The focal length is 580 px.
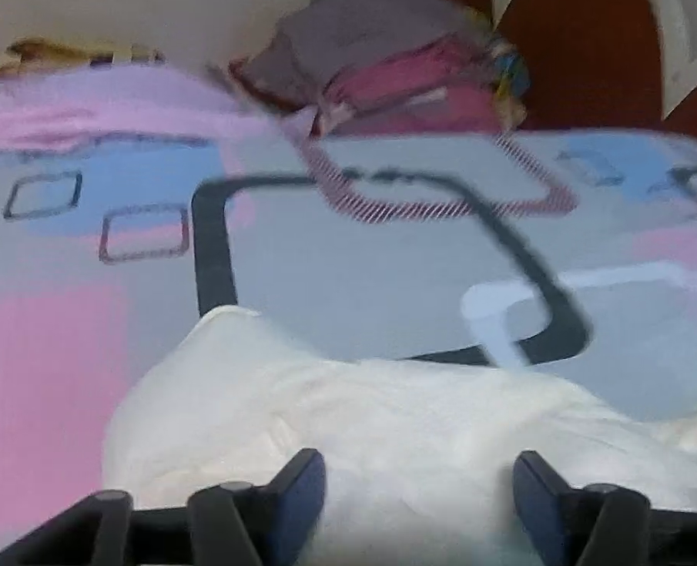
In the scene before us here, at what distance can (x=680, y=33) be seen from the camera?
1.038 meters

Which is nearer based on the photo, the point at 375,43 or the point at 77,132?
the point at 77,132

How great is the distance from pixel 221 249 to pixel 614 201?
15.17 inches

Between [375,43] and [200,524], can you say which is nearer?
[200,524]

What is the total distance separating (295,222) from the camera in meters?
0.417

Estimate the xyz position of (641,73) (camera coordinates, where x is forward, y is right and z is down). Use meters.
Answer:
(1.154, 0.667, -0.503)

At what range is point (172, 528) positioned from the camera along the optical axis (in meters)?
0.094

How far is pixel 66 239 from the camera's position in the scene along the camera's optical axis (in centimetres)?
36.3

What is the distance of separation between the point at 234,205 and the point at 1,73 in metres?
1.132

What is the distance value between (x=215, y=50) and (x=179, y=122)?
120.2 centimetres

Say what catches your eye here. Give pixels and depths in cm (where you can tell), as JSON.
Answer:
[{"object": "pink cloth", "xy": [12, 122], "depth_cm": 55.5}, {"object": "crumpled cream garment", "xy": [405, 422]}, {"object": "bed", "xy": [405, 268], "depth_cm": 38.4}]

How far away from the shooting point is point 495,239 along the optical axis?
0.432 meters

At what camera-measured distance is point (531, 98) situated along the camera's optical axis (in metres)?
1.484

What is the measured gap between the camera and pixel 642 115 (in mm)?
1175

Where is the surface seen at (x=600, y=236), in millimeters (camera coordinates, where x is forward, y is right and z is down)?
(466, 217, -43)

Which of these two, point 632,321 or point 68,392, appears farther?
point 632,321

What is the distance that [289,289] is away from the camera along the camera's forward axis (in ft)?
1.143

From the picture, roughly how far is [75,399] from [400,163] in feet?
1.198
